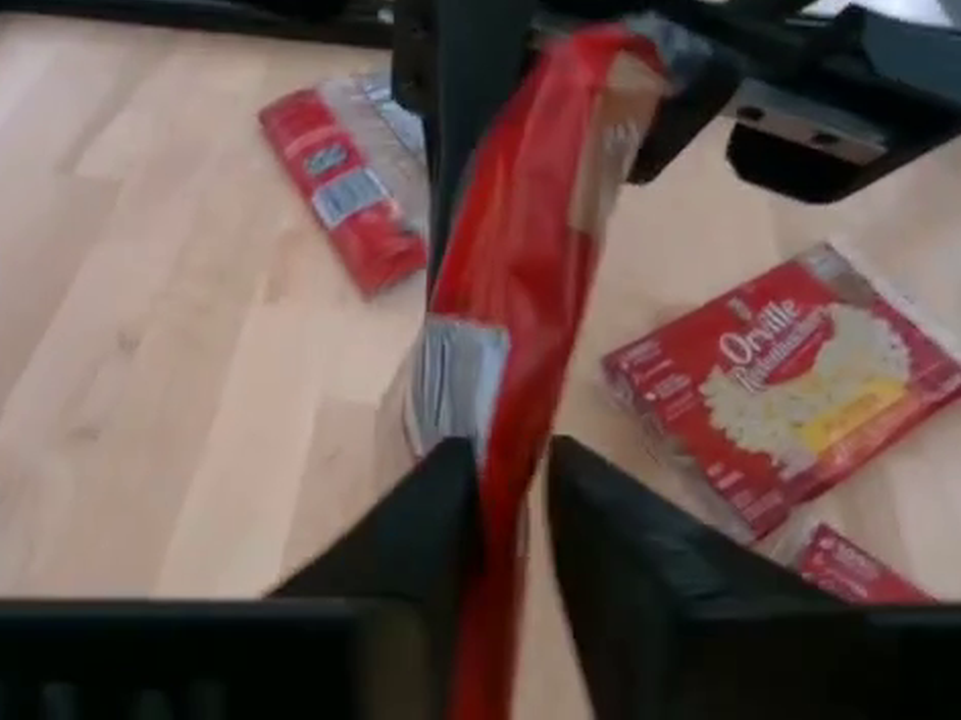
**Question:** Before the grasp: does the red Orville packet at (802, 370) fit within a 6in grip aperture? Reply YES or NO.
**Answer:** YES.

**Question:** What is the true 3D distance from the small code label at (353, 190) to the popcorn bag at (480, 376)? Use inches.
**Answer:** Approx. 11.2in.

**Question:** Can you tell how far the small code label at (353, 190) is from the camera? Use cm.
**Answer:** Approx. 36.0cm.

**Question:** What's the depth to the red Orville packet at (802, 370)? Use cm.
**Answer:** Approx. 30.9cm.

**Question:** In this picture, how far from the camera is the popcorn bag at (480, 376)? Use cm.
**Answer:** Approx. 9.9cm.

